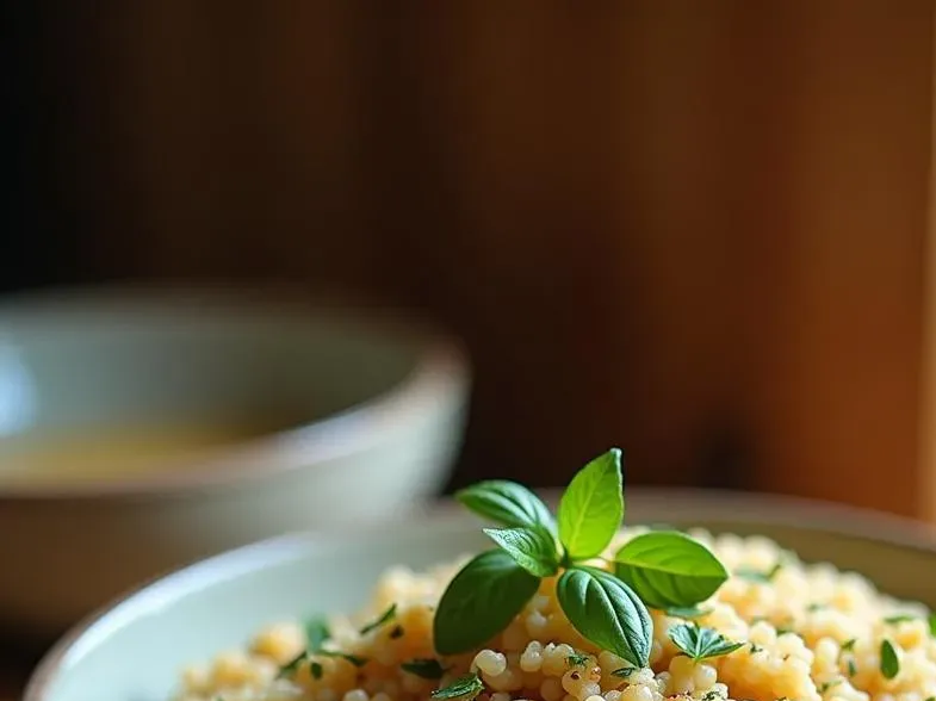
- How far is the basil sprig from me, looking through this camera? Roughly is fine.
- Close to 0.44 metres.
